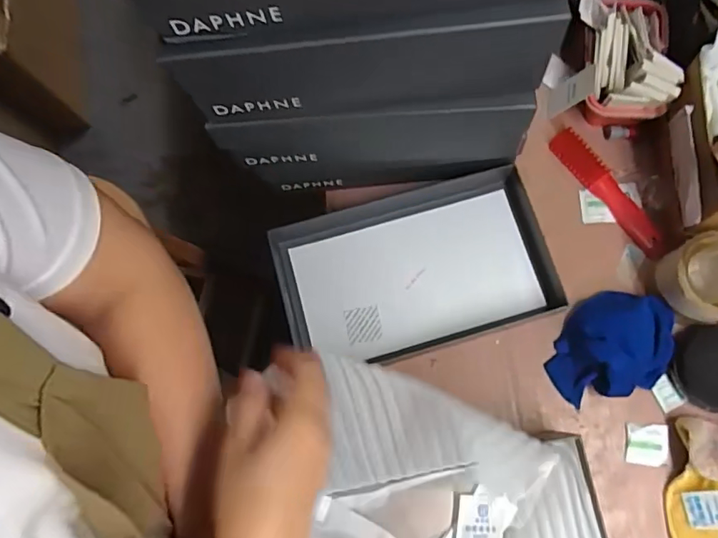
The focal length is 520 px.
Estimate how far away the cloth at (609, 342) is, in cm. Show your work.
Edge pixels: (545, 362), (670, 362)
Actual size across the view: about 13.9 cm
Apparent size = 670 - 545 = 125 px
Distance from the camera = focal length * actual size / apparent size = 520 * 13.9 / 125 = 57.8 cm
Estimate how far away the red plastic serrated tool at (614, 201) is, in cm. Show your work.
Edge pixels: (556, 133), (662, 252)
Actual size across the view: about 19.6 cm
Apparent size = sqrt((662 - 556)^2 + (252 - 133)^2) = 159 px
Distance from the camera = focal length * actual size / apparent size = 520 * 19.6 / 159 = 64.1 cm
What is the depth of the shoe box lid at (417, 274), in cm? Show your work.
Edge pixels: (285, 308), (541, 233)
Actual size across the view: about 31.5 cm
Apparent size = sqrt((541 - 285)^2 + (308 - 233)^2) = 267 px
Distance from the camera = focal length * actual size / apparent size = 520 * 31.5 / 267 = 61.3 cm
